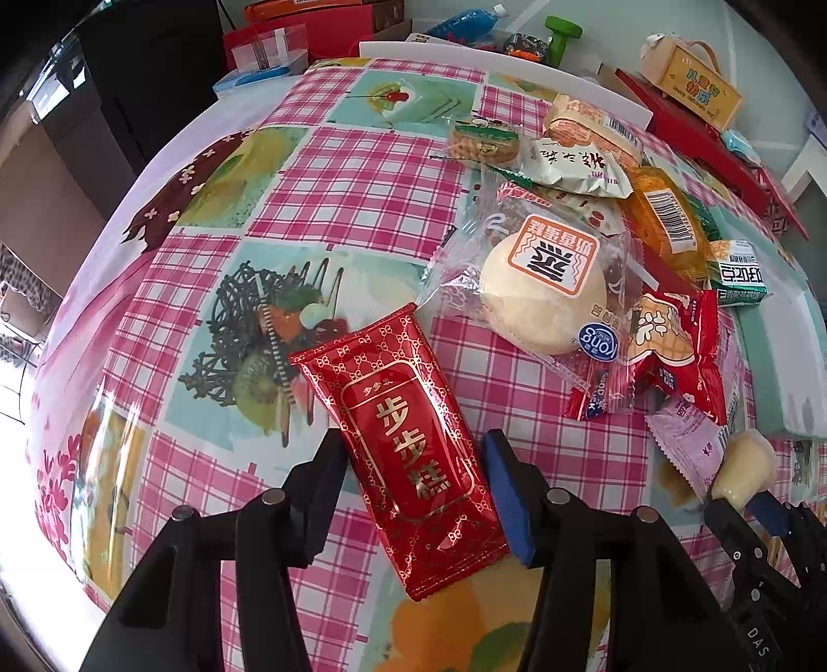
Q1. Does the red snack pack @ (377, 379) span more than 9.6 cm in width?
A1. Nope

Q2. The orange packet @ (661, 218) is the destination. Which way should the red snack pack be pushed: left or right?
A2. Right

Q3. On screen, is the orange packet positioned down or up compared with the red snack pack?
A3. Up

